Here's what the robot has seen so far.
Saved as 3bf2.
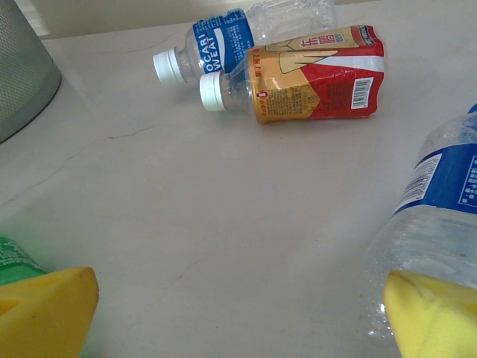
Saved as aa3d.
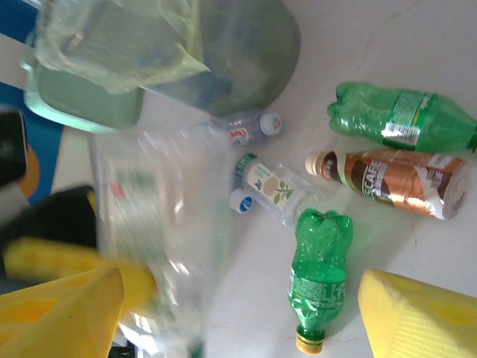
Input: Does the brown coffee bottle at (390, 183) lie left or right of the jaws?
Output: right
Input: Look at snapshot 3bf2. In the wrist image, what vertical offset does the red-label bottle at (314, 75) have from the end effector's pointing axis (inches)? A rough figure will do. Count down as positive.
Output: -2
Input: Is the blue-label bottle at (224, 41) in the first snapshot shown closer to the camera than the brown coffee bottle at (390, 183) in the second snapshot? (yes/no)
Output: Yes.
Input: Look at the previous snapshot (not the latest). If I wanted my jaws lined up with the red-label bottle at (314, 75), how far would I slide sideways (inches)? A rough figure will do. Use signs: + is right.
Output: 2
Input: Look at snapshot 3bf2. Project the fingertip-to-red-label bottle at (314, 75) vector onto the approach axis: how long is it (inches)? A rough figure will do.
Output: 5
